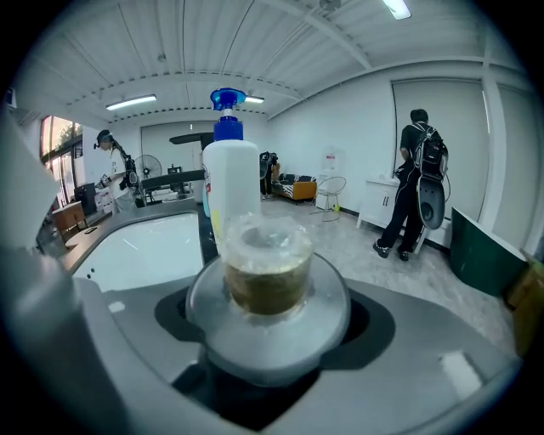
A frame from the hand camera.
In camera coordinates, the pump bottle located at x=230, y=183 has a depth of 0.10 m.
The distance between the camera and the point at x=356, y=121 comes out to 1.88 m.
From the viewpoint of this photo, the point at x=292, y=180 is 3.72 m away.
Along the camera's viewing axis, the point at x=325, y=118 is 2.42 m out.
